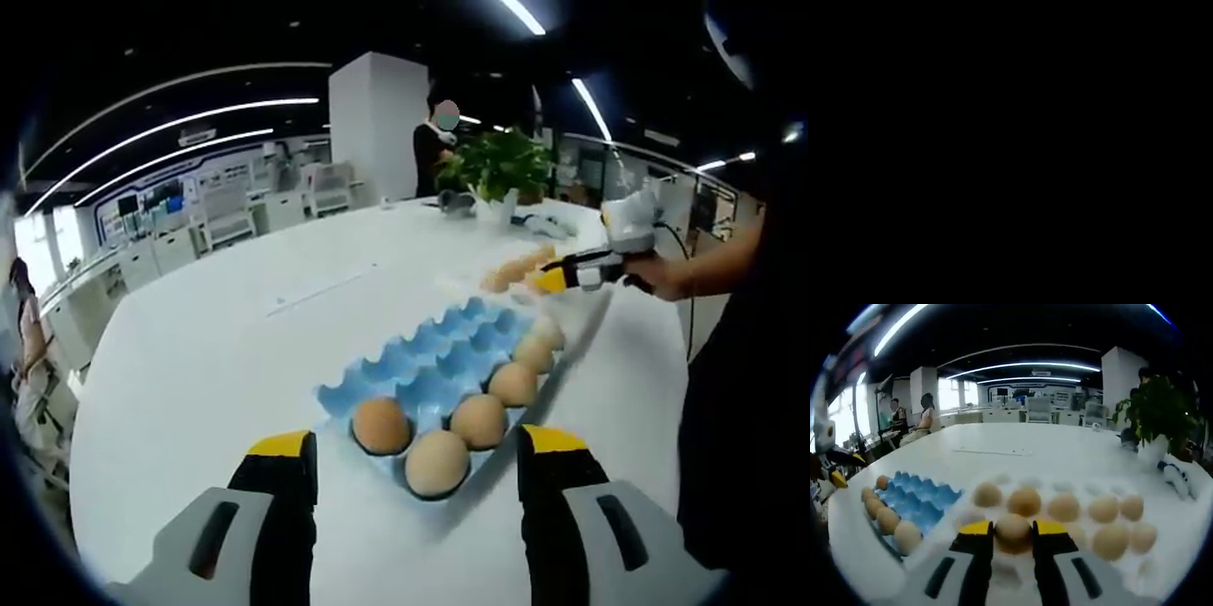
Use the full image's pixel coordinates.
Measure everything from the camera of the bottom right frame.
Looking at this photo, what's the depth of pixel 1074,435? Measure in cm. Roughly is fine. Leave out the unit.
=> 60
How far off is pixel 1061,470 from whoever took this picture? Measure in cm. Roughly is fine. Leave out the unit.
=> 30
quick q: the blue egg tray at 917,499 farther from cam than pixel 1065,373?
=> no
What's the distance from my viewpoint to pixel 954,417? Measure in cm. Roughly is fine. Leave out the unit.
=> 281
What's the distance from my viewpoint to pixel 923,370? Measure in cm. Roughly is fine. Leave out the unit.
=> 265
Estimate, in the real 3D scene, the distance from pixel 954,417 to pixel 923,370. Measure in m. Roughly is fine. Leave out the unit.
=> 2.22
